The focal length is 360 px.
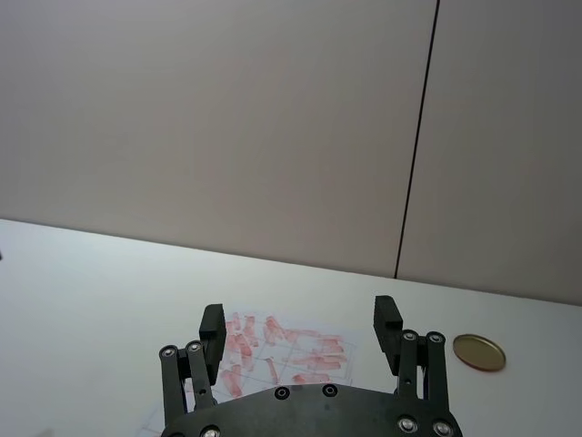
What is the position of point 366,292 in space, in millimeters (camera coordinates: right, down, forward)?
(132, 126, 613)

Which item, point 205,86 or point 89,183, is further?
point 89,183

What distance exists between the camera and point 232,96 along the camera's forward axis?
0.611 meters

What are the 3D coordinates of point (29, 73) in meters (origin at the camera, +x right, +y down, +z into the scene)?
(-0.515, -0.288, 0.703)

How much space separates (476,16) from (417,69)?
9.4 centimetres

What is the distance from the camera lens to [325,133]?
593 millimetres

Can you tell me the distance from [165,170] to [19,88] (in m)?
0.351

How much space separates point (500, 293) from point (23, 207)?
1.046 m

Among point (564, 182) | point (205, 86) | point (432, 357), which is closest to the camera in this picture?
point (432, 357)

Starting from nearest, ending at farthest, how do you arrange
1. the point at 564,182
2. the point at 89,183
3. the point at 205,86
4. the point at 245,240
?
the point at 564,182 → the point at 205,86 → the point at 245,240 → the point at 89,183

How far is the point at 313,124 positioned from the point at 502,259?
388mm

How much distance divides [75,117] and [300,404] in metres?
0.791

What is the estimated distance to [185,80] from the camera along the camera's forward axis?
62.3 centimetres

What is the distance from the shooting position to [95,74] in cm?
66.4

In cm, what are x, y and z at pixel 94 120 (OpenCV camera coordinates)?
(-38.8, -19.5, 70.5)

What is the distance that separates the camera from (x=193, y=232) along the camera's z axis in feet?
2.445

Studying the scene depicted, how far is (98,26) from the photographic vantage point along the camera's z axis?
2.053 feet

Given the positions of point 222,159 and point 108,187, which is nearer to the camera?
point 222,159

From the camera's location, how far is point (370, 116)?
1.853 feet

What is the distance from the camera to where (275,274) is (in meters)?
0.660

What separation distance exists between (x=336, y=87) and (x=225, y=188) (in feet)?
0.903

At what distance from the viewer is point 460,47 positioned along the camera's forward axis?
49.7 centimetres
